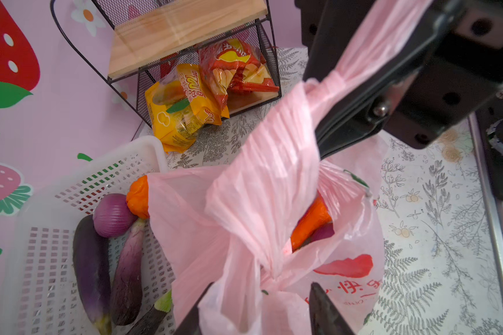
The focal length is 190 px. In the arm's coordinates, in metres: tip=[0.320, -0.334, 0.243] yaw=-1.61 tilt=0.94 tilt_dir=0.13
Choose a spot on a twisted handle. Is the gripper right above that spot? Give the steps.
Twisted handle: pixel (364, 48)
Spot straight below the gripper: (297, 286)
Error right in the image ≈ 0.049 m
Error up in the image ≈ 0.070 m
Image right, in the arm's axes = (cos(yaw), sin(yaw)) = (cos(-1.61), sin(-1.61)) = (-0.039, -0.999)
Image up, in the arm's axes = (-sin(yaw), cos(yaw)) = (0.999, -0.039)
Move = error right * image right + error up * image up = 0.049 * (-0.039, -0.999) + 0.070 * (0.999, -0.039) = (0.068, -0.052) m
New position = tip + move = (0.320, -0.334) + (0.068, -0.052) = (0.388, -0.386) m
Distance to move = sqrt(0.068^2 + (-0.052)^2) = 0.086 m
Lined up (within 0.02 m)? 0.086 >= 0.02, so no
